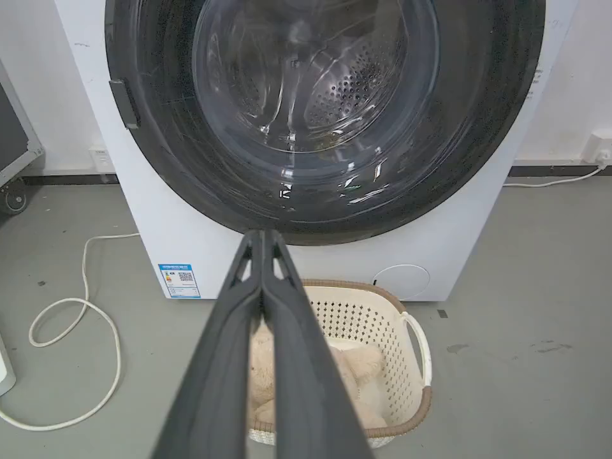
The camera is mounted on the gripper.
Depth reading at the door located at 471,127? Reply in plain English.
The distance from the camera to the door located at 471,127 is 395 mm.
Estimate the distance from the camera to pixel 114,424. Reply in plain English.
The scene depth at pixel 114,424 is 505 mm.
Depth to pixel 497,24, please. Reply in plain English.
Pixel 497,24 sits 331 mm from the camera.
Compared to pixel 445,65, how much farther from the lens is pixel 35,165? Reply in plain English.
The difference in camera distance, pixel 35,165 minus pixel 445,65, is 652 mm.
Pixel 87,117 — depth? Reply in plain English.
The distance from the camera to pixel 87,117 is 945 mm.
Pixel 136,215 is how far from the camera? Reply in plain English.
The camera sees pixel 136,215 at a depth of 514 mm.
If I'm looking through this camera, how far away is pixel 32,48? Reply in plain English.
From the viewpoint of this photo, pixel 32,48 is 802 mm away.
How far apart are the door located at 471,127 and pixel 445,65 in real space, point to point? Reply in plain English.
The door located at 471,127 and pixel 445,65 are 82 mm apart.
